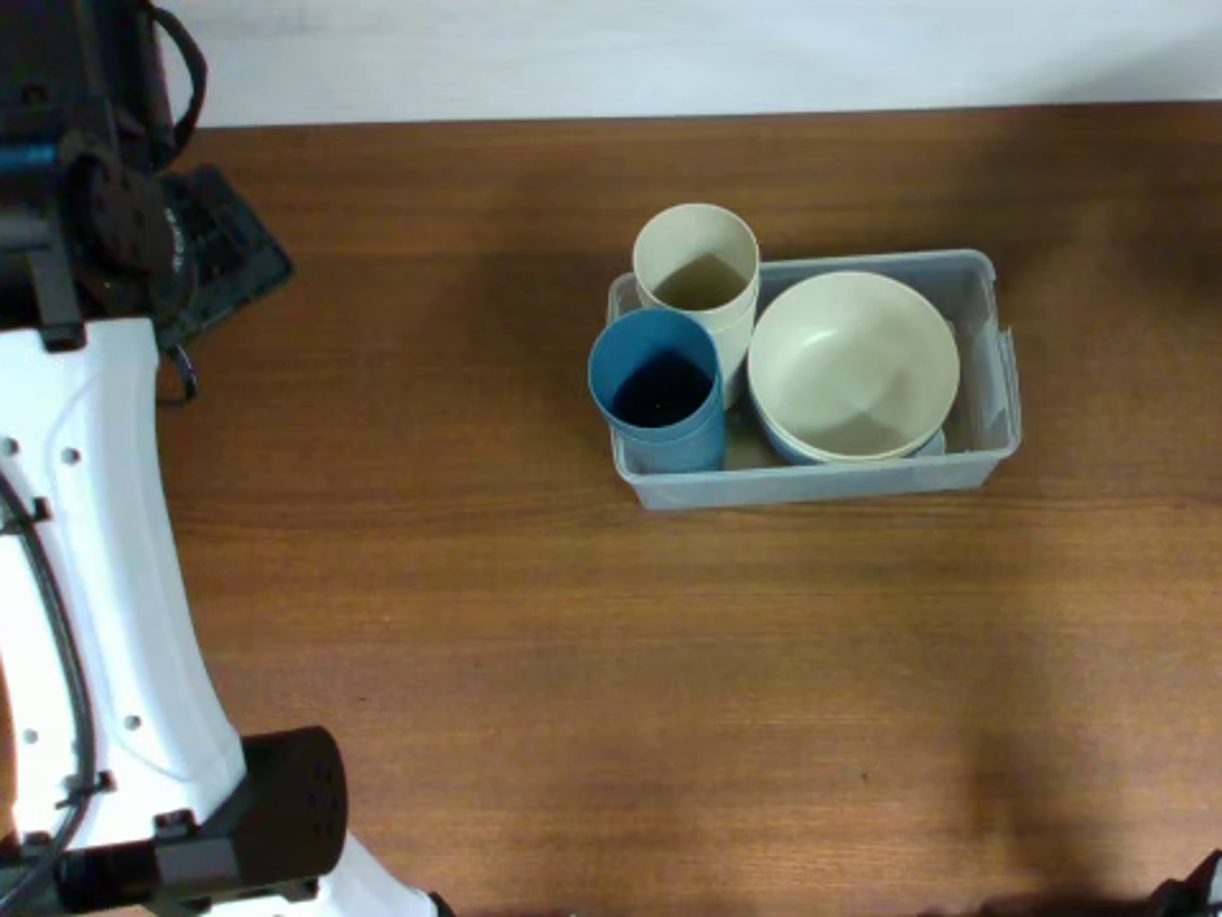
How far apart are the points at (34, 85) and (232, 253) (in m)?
0.143
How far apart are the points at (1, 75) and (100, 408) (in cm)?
14.0
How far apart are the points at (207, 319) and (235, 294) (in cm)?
1.8
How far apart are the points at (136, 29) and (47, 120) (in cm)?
5.7
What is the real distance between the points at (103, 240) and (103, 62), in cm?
10.4
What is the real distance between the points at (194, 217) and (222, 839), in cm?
30.1
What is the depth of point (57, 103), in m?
0.422
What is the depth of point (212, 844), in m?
0.400
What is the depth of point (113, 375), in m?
0.388
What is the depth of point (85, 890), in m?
0.446
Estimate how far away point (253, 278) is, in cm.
56.3
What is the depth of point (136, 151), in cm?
44.7
